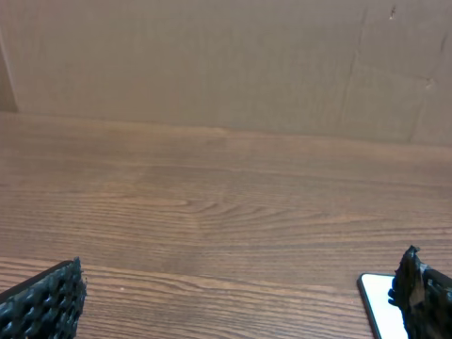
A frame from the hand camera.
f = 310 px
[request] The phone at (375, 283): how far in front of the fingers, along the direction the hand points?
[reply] Estimated 14.6 centimetres.
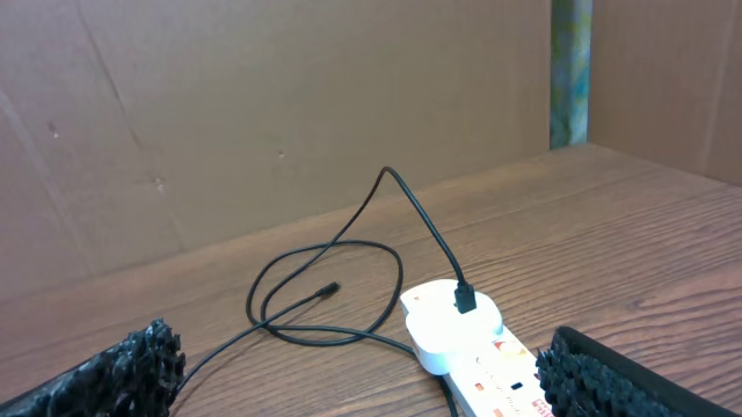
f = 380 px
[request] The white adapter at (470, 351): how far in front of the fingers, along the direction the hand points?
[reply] Estimated 13.0 centimetres.
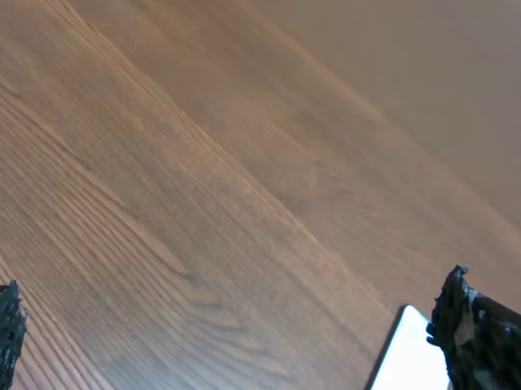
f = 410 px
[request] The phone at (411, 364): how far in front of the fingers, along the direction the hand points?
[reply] Estimated 22.3 centimetres.
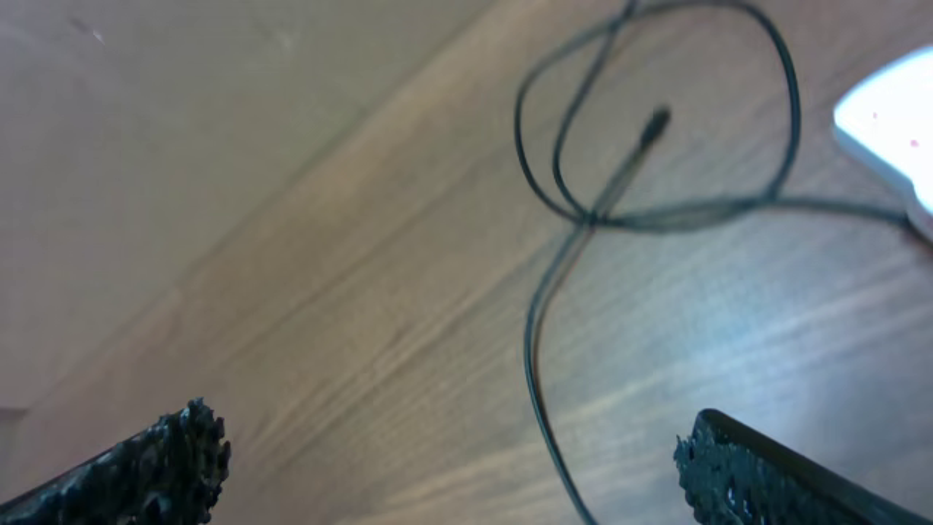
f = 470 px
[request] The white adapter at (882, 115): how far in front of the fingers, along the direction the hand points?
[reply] Estimated 17.6 centimetres.
